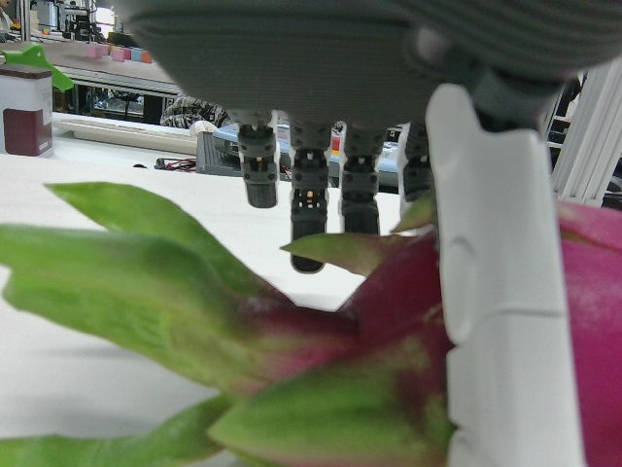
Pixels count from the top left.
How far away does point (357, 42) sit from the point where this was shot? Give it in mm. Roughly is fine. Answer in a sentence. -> The camera sees point (357, 42) at a depth of 75 mm.
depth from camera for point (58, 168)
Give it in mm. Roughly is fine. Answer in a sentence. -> From the lens, point (58, 168) is about 408 mm away.
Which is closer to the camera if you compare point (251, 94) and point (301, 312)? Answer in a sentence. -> For point (251, 94) versus point (301, 312), closer to the camera is point (251, 94).
